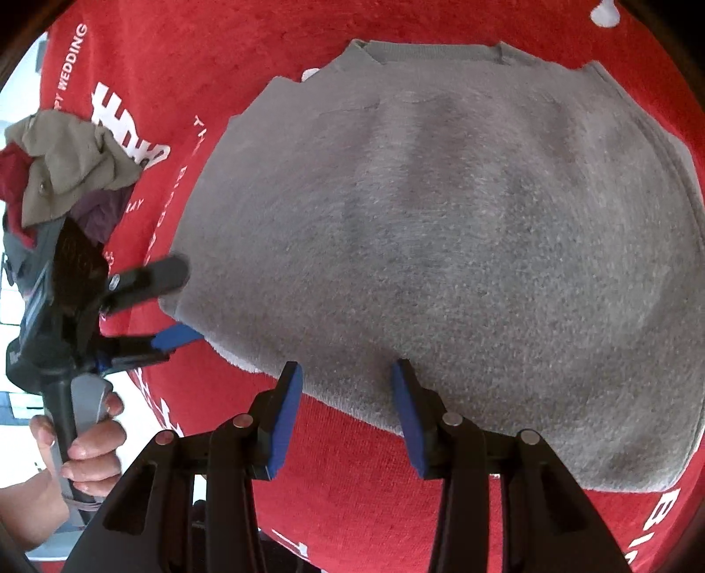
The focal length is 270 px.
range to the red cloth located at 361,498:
13.6 centimeters.
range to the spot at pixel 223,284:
18.0 centimeters.
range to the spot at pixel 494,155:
11.3 centimeters.
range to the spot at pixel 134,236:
43.3 centimeters.
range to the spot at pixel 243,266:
17.5 centimeters.
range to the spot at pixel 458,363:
10.8 centimeters.
